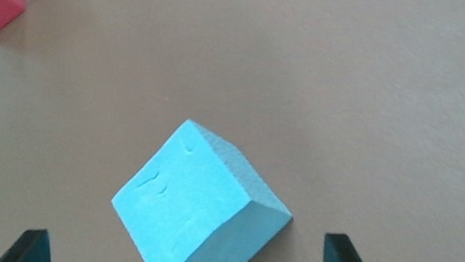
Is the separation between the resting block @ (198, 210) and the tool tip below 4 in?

Yes

